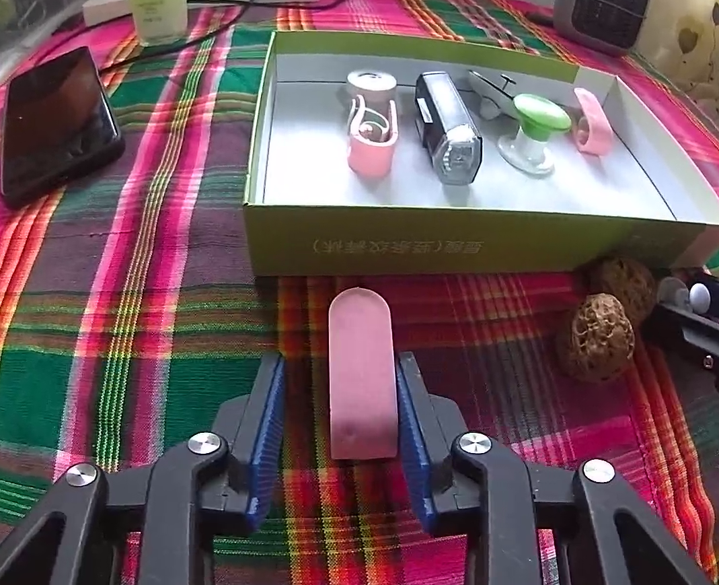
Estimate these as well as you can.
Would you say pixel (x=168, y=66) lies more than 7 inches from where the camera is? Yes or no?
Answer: Yes
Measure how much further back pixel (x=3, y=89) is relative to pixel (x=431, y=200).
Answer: 1.7 inches
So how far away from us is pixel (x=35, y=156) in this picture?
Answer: 6.4 inches
